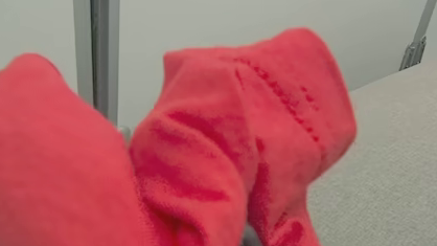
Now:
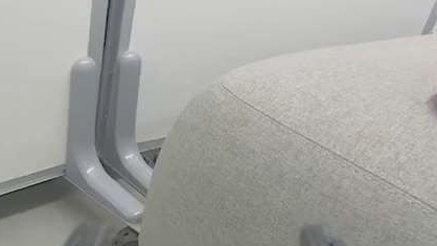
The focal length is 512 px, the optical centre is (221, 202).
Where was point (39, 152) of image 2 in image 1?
hidden
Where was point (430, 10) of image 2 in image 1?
[421, 14]
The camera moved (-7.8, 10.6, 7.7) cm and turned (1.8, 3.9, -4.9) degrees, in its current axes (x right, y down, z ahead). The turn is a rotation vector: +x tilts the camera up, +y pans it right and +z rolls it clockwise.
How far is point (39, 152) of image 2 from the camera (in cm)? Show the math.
Same point in image 1: hidden, so can't triangulate
Estimated depth ≈ 70.8 cm
